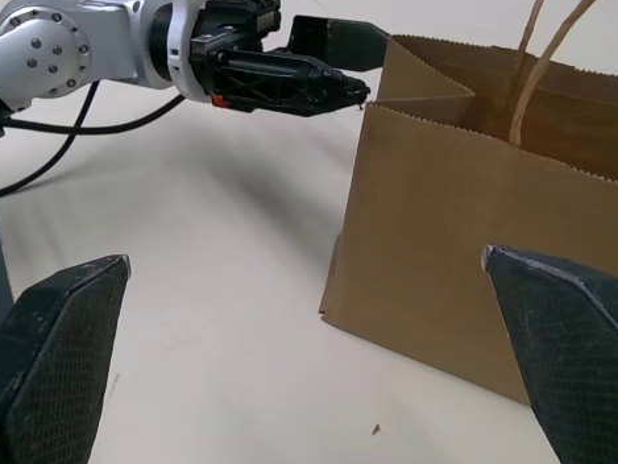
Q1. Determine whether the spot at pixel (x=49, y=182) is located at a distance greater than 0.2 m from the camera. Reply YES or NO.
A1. YES

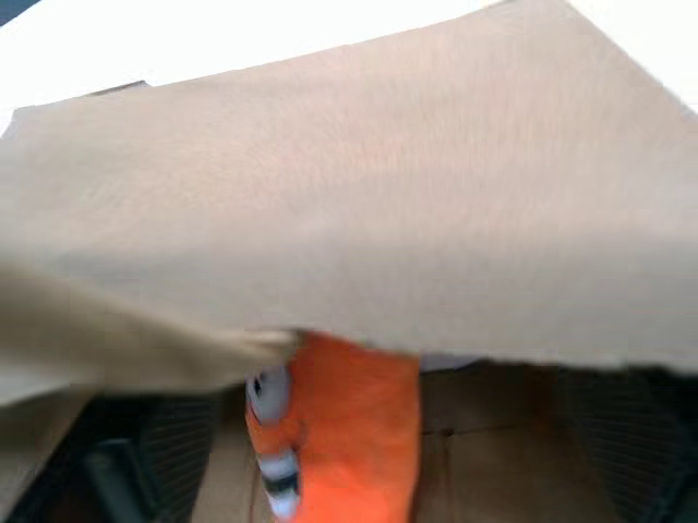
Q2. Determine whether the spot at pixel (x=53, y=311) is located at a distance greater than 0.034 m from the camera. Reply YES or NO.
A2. YES

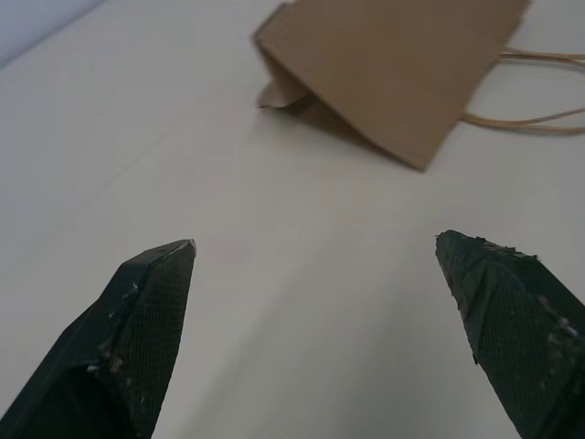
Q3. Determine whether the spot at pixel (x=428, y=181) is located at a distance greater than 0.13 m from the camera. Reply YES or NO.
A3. YES

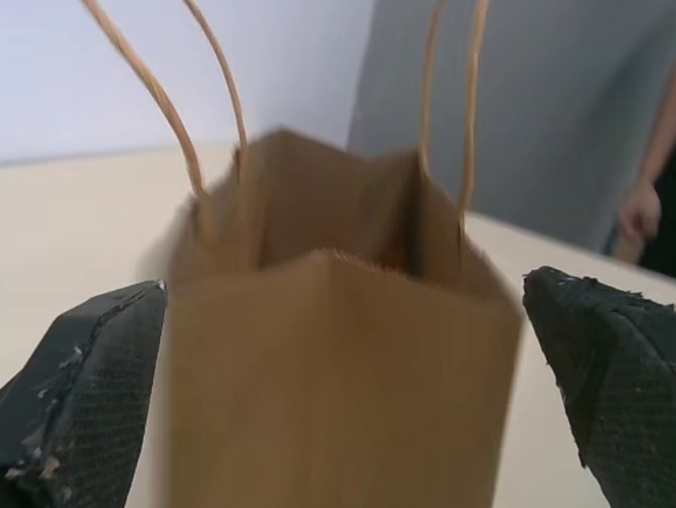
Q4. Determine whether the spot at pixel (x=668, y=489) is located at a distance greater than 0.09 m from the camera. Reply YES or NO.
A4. NO

